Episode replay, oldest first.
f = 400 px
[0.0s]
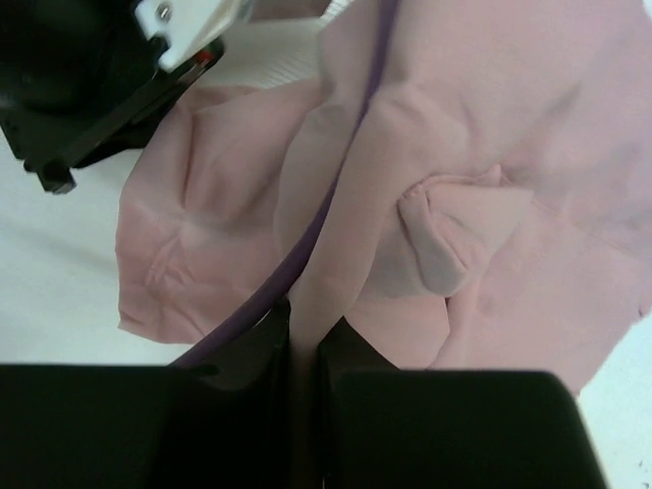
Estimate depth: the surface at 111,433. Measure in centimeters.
3.0
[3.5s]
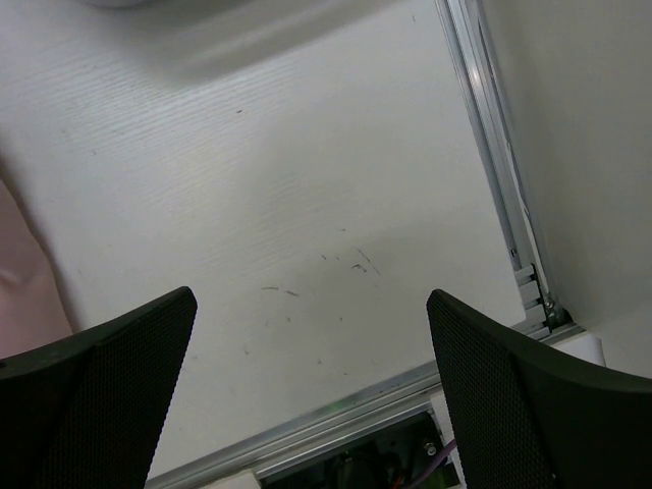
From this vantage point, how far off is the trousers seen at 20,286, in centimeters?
32.0
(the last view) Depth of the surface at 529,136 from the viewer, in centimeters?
35.9
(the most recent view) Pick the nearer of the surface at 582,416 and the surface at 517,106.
surface at 582,416
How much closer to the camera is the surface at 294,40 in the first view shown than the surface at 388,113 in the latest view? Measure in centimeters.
11.8
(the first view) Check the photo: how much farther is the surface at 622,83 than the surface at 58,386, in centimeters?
20.3
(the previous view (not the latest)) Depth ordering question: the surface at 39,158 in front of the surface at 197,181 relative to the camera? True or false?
True
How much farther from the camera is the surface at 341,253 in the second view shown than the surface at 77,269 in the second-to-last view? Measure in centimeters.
9.5
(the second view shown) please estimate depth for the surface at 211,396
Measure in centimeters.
39.7
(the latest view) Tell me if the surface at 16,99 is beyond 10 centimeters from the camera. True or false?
True
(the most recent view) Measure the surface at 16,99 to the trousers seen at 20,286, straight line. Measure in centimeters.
15.0
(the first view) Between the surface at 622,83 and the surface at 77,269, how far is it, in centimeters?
37.5
